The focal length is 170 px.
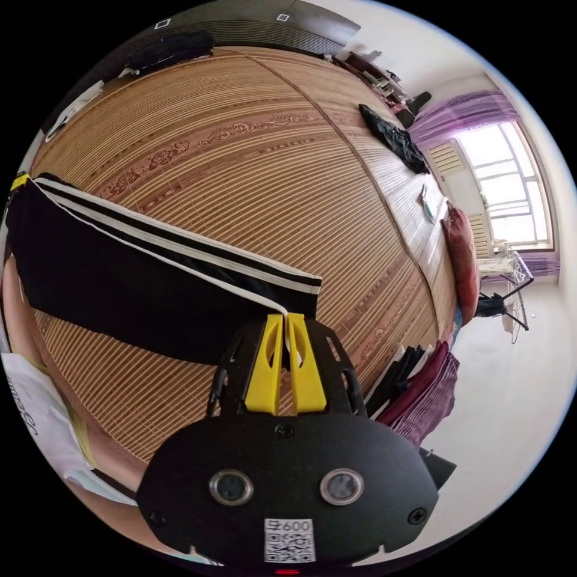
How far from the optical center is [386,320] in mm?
438

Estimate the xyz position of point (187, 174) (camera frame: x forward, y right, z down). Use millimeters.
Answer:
(259, -204, -247)

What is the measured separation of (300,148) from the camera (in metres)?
0.352

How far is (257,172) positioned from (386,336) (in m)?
0.540

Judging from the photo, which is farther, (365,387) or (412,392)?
(365,387)

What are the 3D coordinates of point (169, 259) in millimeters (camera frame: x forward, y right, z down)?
(242, -197, -60)

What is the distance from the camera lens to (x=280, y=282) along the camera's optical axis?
326mm

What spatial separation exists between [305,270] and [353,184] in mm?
320

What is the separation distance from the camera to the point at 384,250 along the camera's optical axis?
0.464 m

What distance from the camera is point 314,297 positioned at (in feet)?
1.147

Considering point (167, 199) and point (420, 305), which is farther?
point (420, 305)

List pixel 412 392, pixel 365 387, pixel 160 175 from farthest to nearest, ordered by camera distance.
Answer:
1. pixel 365 387
2. pixel 412 392
3. pixel 160 175

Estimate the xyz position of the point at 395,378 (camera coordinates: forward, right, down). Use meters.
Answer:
(0.377, 0.298, 0.231)

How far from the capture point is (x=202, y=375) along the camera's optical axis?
0.936 feet

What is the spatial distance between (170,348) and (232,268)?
0.186m

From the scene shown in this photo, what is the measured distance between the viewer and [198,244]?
26.4 cm

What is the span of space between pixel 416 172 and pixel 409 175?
152 mm

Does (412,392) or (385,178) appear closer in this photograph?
(412,392)

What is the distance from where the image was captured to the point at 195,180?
0.267 meters

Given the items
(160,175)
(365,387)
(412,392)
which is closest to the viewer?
(160,175)

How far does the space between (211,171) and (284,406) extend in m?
0.527

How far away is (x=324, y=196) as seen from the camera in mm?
379

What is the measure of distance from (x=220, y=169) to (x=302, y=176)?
0.195 m
